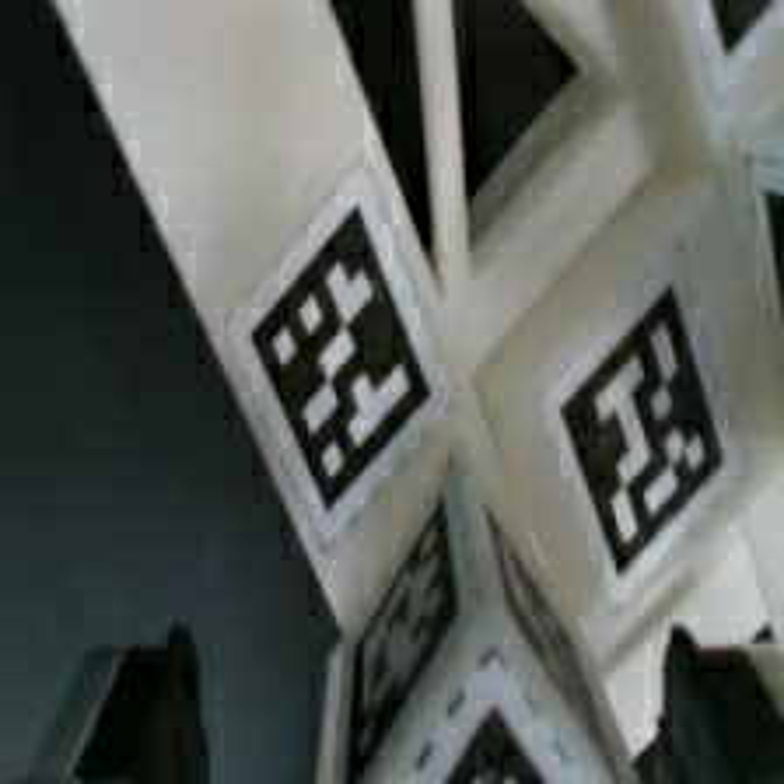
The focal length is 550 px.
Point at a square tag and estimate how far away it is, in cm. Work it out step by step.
Location: (337, 348)
Endpoints: (254, 390), (422, 328)
Size in pixels = √((422 − 254)² + (390 − 328)²) = 179 px
Real size ≈ 2.6 cm
Depth = focal length × real size ÷ size in pixels = 550 × 2.6 ÷ 179 = 8.0 cm
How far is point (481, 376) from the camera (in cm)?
9.4
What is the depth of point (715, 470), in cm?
9.2
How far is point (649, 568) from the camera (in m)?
0.094
